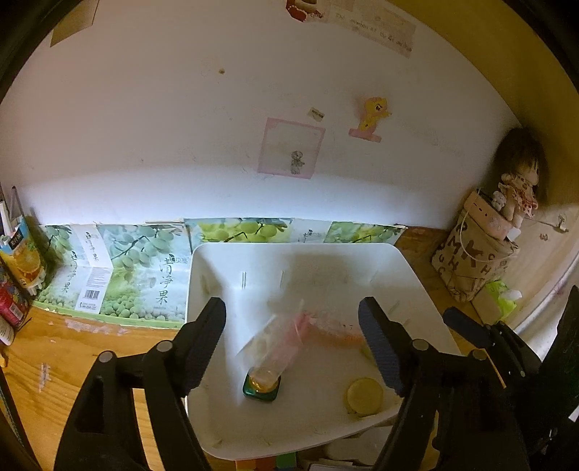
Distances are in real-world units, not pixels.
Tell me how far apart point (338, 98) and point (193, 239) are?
270mm

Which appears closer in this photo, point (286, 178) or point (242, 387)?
point (242, 387)

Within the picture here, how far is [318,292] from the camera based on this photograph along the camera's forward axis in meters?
0.352

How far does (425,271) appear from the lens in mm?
444

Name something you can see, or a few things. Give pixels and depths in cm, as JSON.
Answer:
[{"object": "lettered cloth bag", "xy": [474, 261], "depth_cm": 34.1}, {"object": "white plastic bin", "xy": [203, 261], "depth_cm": 27.2}, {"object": "small green jar", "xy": [261, 386], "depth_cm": 19.1}, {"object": "round yellow lid", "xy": [364, 396], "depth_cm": 21.5}]

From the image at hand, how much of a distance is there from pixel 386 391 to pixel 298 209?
0.287m

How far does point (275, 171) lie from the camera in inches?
10.43

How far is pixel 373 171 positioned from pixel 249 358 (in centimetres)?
30.3

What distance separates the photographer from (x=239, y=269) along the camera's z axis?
306 mm

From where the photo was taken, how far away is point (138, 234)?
0.271 metres

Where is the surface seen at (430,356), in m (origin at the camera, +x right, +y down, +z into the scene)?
(0.055, 0.045, 0.066)

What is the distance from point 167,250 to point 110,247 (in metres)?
0.106

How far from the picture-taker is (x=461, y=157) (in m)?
0.299

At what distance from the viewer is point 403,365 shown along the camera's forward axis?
0.218ft

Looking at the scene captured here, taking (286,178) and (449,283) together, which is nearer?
(286,178)

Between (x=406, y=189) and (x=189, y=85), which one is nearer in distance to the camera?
(x=189, y=85)

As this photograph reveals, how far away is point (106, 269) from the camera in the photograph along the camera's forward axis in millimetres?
288

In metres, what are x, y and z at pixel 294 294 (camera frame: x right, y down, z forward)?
(0.006, 0.081, 0.340)
